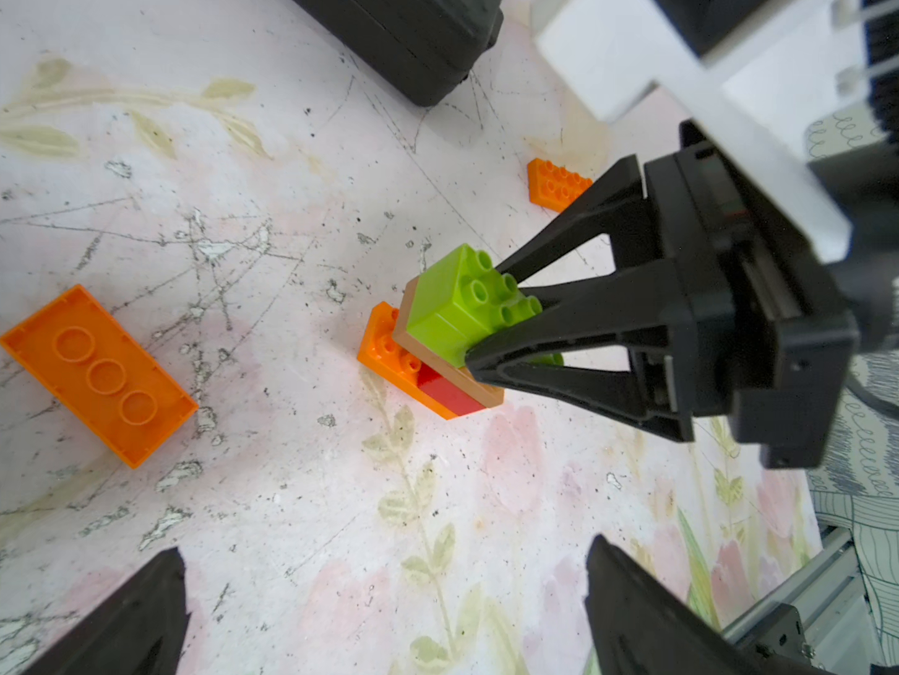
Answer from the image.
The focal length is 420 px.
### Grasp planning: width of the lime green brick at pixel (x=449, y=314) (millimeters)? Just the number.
44

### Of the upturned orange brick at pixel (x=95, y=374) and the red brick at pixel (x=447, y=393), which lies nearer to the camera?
upturned orange brick

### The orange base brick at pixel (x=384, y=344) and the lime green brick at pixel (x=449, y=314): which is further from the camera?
orange base brick

